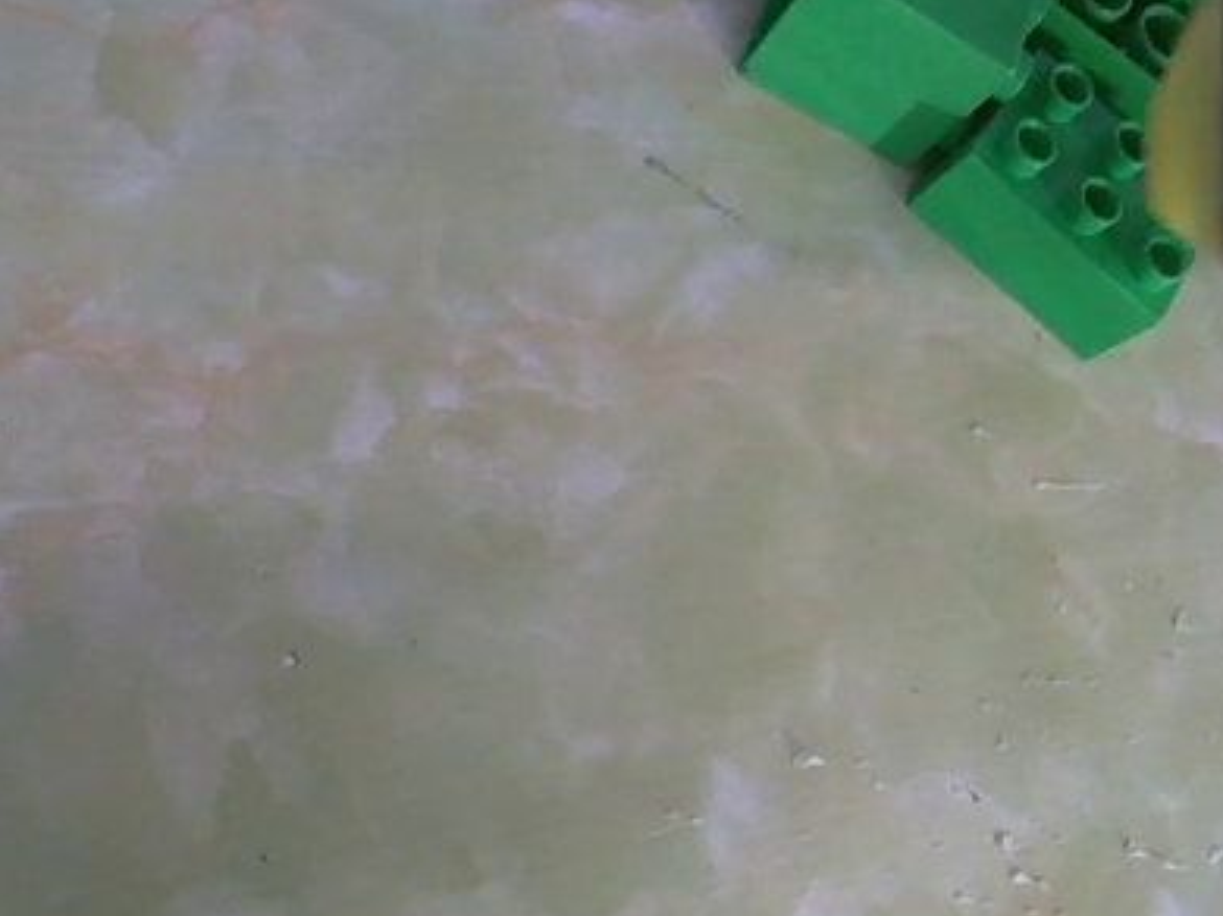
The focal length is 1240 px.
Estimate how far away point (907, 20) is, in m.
0.207
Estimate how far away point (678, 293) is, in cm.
21.7
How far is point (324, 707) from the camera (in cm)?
18.4
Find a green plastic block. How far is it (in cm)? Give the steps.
Pixel: (1039, 199)
Edges: (984, 128), (1169, 302)
Apparent span = √((1169 - 984)² + (302 - 128)²) = 254 px
Actual span ≈ 4.7 cm
Depth = focal length · actual span / apparent span = 1240 · 4.7 / 254 = 22.9 cm
